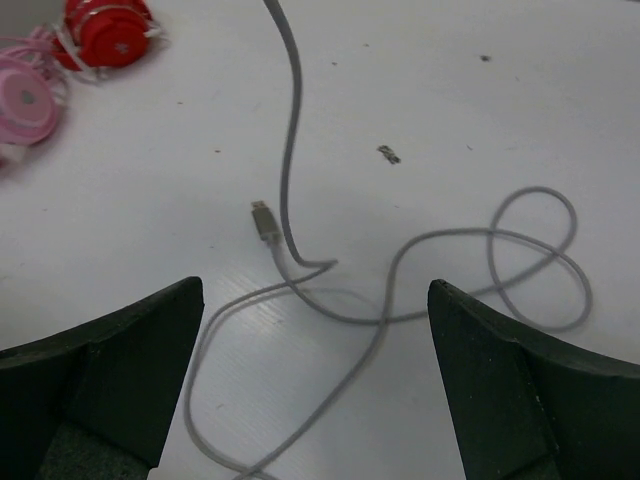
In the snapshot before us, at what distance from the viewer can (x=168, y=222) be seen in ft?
1.32

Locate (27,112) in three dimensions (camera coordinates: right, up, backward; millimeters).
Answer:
(-359, 149, -462)

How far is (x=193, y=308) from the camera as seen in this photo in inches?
5.47

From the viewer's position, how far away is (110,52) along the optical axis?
51.3cm

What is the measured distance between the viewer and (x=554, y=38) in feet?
1.41

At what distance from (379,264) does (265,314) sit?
0.11 meters

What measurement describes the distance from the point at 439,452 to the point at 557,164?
267 mm

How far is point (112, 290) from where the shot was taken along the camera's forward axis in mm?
374

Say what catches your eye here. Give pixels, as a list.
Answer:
- cable (391, 272)

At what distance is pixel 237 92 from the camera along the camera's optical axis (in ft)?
1.58

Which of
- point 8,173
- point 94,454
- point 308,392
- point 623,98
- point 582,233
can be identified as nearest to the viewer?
point 94,454

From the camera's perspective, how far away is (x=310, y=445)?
0.28m

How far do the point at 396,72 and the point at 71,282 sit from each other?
1.355ft

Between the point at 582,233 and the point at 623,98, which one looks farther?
the point at 623,98

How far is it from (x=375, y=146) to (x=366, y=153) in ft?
0.04

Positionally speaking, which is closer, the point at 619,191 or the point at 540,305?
the point at 540,305

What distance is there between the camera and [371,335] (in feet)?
1.02

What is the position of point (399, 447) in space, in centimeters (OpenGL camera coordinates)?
(4.9, -14.6, -27.0)
